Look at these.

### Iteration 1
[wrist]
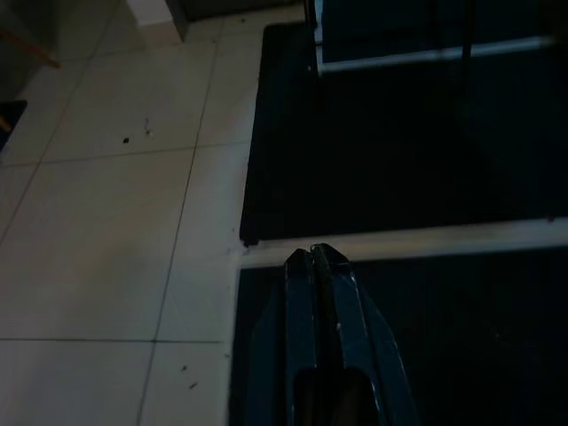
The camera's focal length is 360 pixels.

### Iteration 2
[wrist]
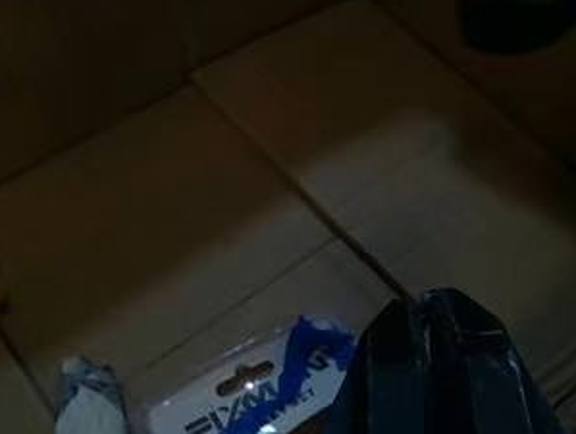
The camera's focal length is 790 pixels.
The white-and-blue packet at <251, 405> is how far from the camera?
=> I'd say 13.8 inches.
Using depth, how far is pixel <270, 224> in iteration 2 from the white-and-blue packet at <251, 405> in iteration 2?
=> Roughly 3.8 inches.
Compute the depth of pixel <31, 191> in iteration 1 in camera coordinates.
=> 42.3 inches or so.
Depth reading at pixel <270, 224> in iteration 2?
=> The camera is 15.9 inches from pixel <270, 224> in iteration 2.
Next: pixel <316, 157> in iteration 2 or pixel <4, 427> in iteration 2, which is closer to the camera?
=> Pixel <4, 427> in iteration 2 is closest.
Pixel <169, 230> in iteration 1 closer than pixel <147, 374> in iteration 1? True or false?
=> false
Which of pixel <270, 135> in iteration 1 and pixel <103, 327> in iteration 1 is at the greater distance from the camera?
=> Pixel <270, 135> in iteration 1 is more distant.
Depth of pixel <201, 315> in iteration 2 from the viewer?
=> About 14.8 inches.
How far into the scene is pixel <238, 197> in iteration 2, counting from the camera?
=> It's roughly 16.2 inches from the lens.
